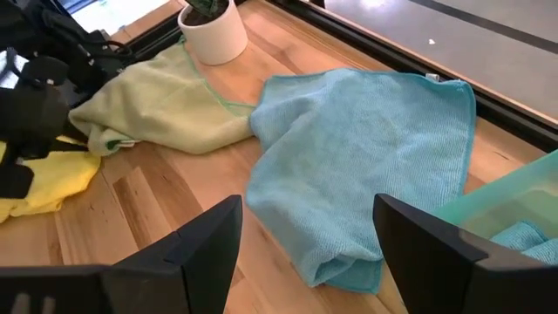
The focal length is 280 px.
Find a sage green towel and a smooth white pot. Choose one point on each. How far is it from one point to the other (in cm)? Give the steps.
Sage green towel: at (170, 108), depth ≈ 42.1 cm
Smooth white pot: at (214, 34), depth ≈ 44.6 cm
Gap in the image plane ≈ 13.6 cm
Depth gap = 44.6 − 42.1 = 2.5 cm
Total distance = √(gap in the image plane² + depth gap²) = √(13.6² + 2.5²) = 13.8 cm
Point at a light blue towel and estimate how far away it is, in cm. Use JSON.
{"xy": [366, 148], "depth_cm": 33.3}
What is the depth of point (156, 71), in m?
0.48
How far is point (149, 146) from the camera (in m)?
0.42
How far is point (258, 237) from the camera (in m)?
0.31
